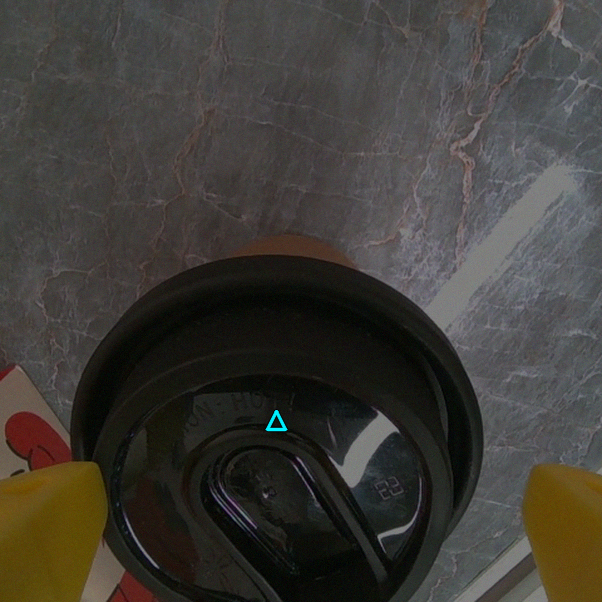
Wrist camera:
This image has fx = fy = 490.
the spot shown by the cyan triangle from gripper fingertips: 15 mm
